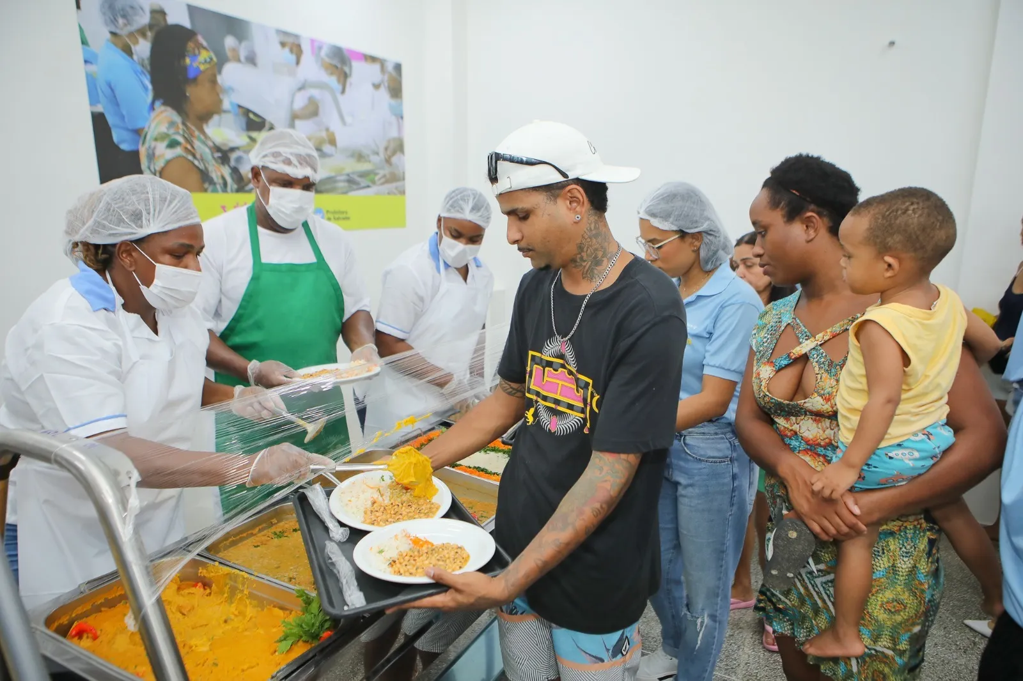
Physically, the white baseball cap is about 0.8 ft in length.
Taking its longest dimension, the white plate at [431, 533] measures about 0.9 ft.
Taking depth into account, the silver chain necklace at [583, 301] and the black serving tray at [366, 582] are 2.0 ft apart.
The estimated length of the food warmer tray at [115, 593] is 1.8 ft.
